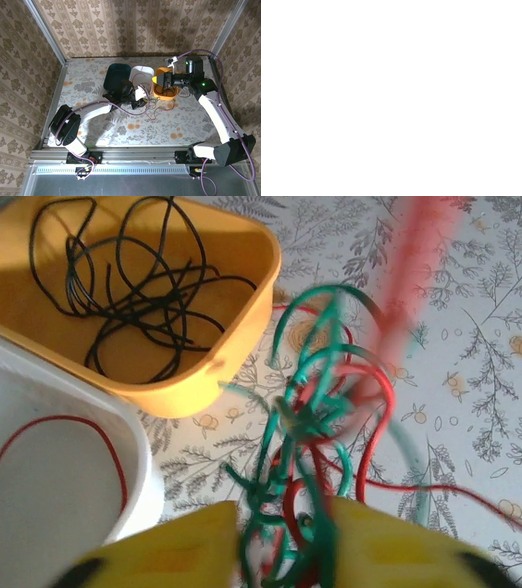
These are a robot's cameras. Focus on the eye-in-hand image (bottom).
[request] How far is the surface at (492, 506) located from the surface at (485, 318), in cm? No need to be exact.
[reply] About 15 centimeters.
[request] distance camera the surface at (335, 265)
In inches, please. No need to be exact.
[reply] About 13 inches.
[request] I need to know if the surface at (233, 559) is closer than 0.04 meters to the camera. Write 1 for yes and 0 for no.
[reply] 0
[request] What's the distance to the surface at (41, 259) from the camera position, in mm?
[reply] About 338 millimeters.
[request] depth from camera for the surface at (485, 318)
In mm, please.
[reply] About 283 millimeters.
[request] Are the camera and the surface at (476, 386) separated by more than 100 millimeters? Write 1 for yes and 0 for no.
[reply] 1
